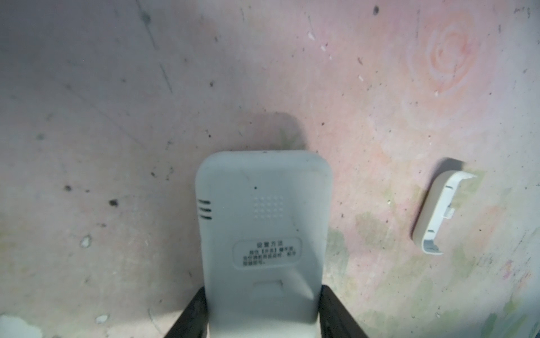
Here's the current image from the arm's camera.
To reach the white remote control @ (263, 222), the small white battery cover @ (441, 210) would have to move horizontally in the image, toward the left.
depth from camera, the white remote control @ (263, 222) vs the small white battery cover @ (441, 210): closer
